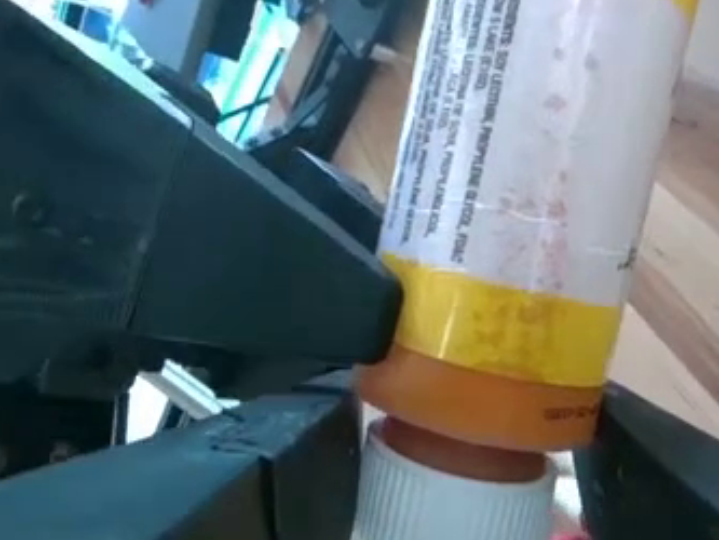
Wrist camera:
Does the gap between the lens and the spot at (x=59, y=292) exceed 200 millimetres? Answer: no
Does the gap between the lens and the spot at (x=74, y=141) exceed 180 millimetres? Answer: no
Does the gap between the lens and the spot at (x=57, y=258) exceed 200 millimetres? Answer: no
